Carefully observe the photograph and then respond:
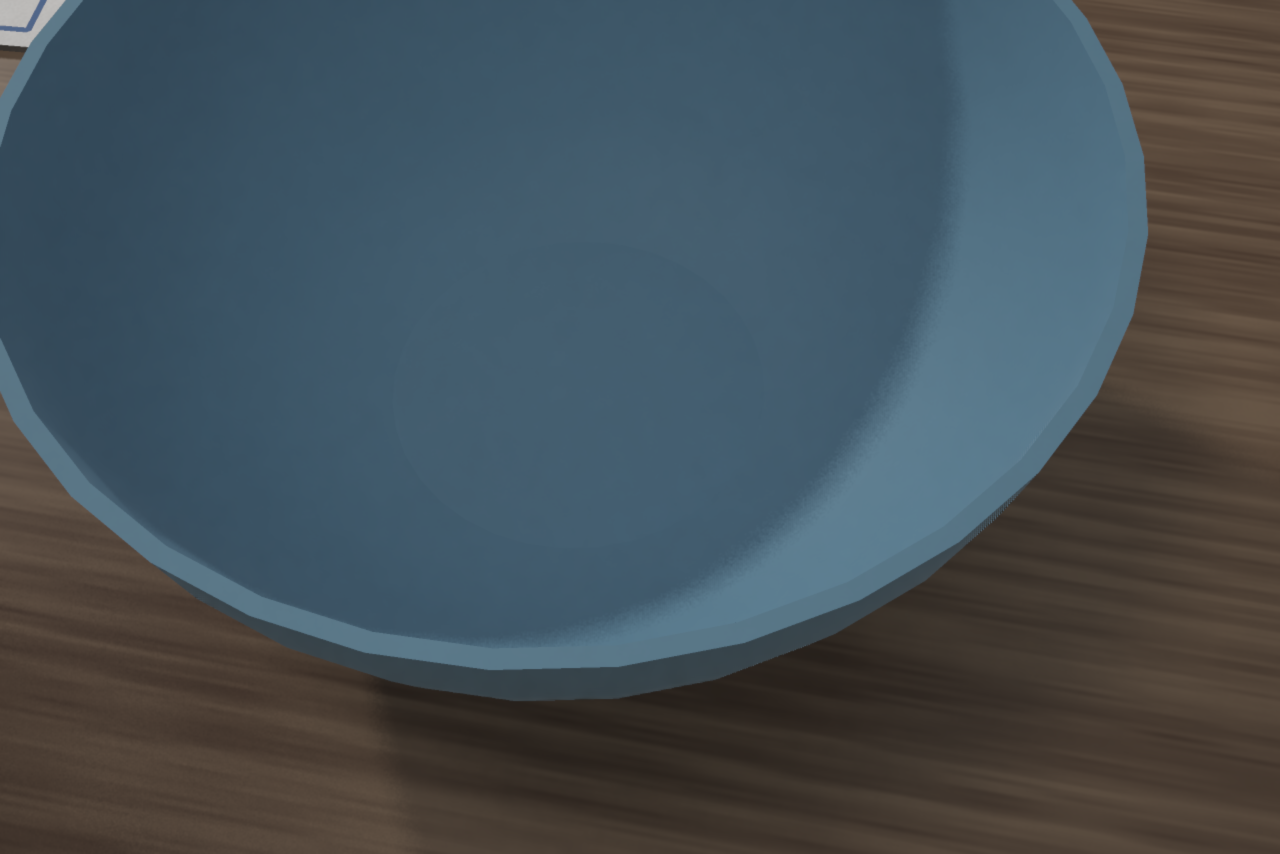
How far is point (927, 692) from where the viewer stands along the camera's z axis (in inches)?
10.26

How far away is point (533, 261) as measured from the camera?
311mm

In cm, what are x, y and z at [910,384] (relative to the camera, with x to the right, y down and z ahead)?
(5.2, -0.8, 27.3)

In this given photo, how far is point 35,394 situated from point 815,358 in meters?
0.15

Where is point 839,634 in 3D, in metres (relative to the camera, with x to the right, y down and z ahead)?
(0.037, 0.039, 0.267)

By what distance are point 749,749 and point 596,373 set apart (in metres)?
0.09

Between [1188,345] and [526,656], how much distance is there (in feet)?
0.60

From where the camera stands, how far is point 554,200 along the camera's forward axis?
317mm

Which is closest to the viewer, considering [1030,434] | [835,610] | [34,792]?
[835,610]

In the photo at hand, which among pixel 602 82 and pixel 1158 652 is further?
pixel 602 82

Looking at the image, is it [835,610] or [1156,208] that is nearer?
[835,610]

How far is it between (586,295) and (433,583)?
0.08 meters

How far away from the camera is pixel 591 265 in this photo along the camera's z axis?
31.1 centimetres

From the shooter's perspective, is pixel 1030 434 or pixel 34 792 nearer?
pixel 1030 434

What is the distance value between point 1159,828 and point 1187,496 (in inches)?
2.72

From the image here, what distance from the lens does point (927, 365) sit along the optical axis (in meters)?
0.27

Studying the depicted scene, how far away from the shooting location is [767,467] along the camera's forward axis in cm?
28.0

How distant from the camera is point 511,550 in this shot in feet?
0.89

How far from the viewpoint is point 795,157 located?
0.30 meters

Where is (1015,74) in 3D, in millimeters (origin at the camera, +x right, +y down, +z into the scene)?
(69, -65, 263)

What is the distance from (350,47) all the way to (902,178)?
11.8 cm

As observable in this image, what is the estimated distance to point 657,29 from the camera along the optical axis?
1.016 feet

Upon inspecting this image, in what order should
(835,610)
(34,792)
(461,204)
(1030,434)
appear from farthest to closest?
1. (461,204)
2. (34,792)
3. (1030,434)
4. (835,610)
